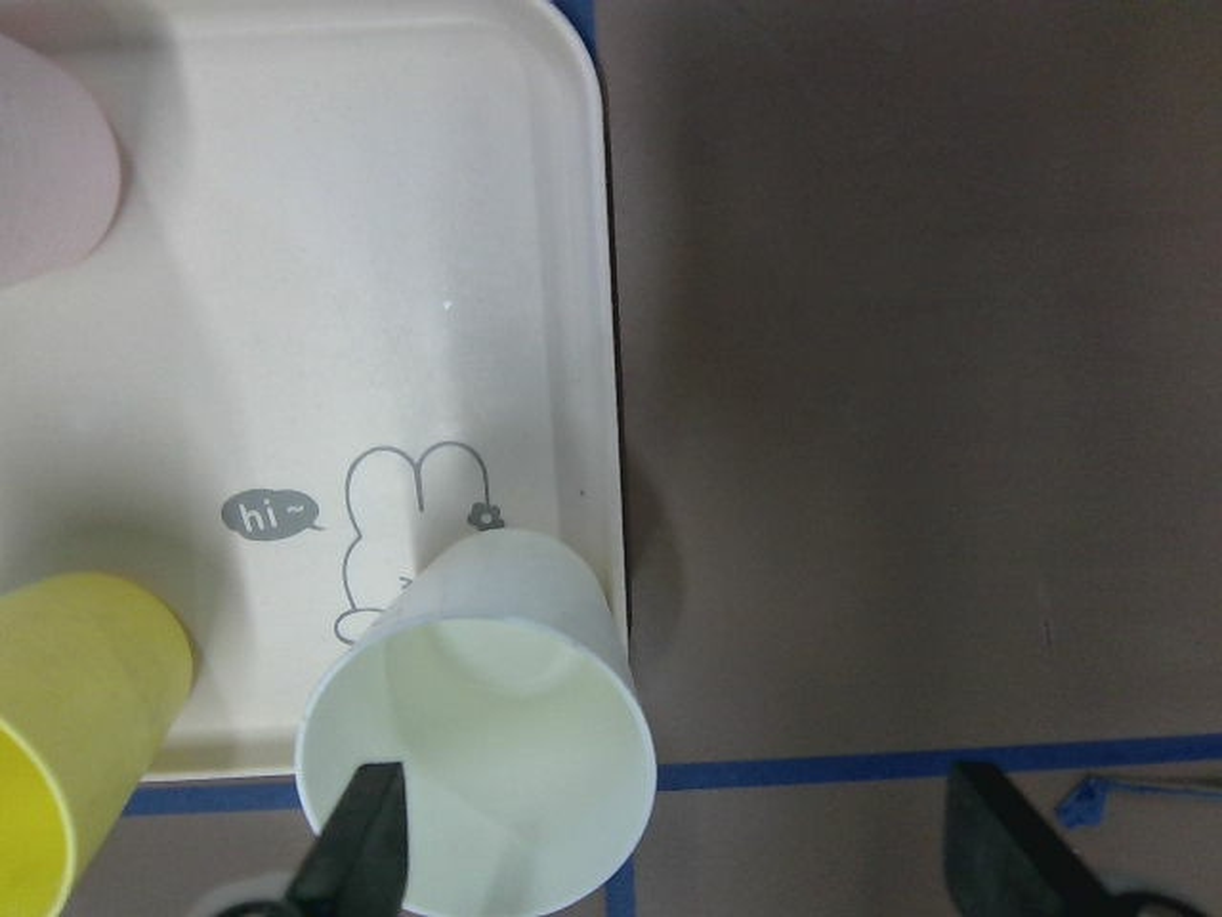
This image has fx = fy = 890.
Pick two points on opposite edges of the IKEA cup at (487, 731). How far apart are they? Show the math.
Real size ≈ 7.6 cm
Edge pixels: (374, 625), (624, 859)
Size in pixels = sqrt((624 - 374)^2 + (859 - 625)^2) = 342 px
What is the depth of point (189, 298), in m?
0.24
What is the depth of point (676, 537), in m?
0.27
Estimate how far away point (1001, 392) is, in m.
0.26
